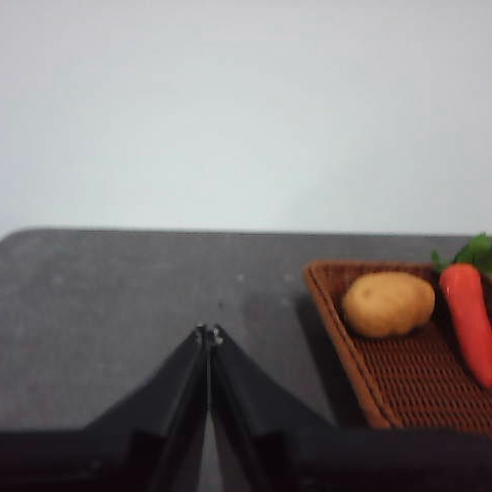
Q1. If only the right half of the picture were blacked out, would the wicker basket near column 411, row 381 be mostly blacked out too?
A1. yes

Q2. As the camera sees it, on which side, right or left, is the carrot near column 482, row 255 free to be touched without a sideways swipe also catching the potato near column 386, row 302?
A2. right

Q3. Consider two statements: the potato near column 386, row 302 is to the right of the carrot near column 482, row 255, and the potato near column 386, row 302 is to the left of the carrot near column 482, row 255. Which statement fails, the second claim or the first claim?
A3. the first claim

